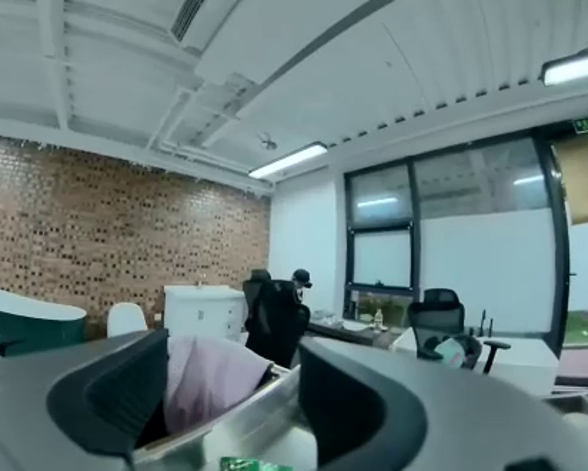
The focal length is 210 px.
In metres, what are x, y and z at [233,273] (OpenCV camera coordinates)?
(-0.977, 0.633, 3.429)

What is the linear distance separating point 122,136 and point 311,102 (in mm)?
2512

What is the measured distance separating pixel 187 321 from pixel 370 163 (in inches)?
130.54

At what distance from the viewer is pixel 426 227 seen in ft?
8.557

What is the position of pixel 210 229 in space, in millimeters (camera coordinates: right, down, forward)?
(-1276, -96, 3157)

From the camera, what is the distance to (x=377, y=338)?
5.284 ft

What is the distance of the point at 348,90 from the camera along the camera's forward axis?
1993mm

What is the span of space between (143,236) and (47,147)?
1.809 meters

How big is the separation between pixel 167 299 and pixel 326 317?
208.3cm

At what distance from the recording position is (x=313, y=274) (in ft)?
10.497

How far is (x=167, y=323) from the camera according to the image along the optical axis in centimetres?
246.6

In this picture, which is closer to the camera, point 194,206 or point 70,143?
point 70,143

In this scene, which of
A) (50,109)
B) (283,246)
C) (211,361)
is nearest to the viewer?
(211,361)

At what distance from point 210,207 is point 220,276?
1.114 metres

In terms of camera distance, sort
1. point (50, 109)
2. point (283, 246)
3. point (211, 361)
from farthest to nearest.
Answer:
1. point (283, 246)
2. point (50, 109)
3. point (211, 361)

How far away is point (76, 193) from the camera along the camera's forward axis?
5.839 feet

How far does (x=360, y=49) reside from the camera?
4.894 feet

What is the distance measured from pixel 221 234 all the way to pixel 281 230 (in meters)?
1.018

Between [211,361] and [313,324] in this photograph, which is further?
[313,324]

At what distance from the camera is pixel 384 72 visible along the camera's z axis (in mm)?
1738

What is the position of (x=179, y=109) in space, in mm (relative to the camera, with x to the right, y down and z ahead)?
(-1115, -1323, 1802)

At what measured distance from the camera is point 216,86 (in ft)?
5.751

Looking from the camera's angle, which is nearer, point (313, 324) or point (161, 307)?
point (313, 324)
